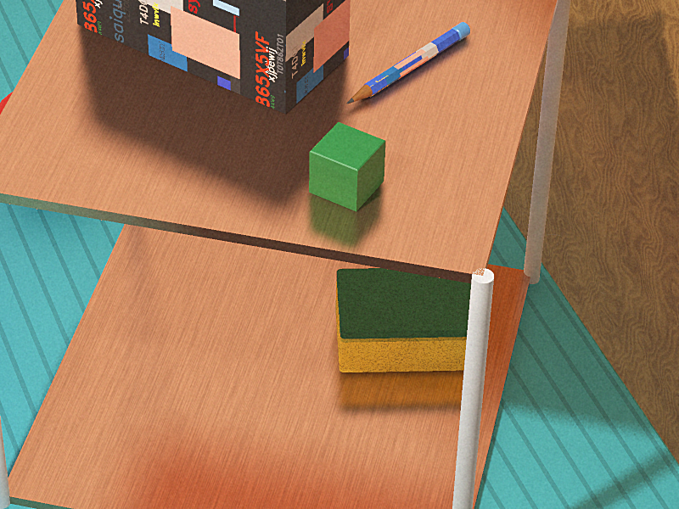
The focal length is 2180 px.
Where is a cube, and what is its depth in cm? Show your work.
Pixel: (346, 166)
Endpoints: (332, 201), (360, 131)
Span in the image = √((360 − 332)² + (201 − 131)²) = 75 px
Actual span ≈ 3.8 cm
Distance = focal length × actual span / span in the image = 2180 × 3.8 / 75 = 110.5 cm
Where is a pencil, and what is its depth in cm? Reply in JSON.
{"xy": [412, 62], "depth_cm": 117.2}
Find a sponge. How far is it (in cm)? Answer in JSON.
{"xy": [400, 321], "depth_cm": 132.1}
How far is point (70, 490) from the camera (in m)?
1.264
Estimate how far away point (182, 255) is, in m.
1.413
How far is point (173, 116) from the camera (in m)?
1.145
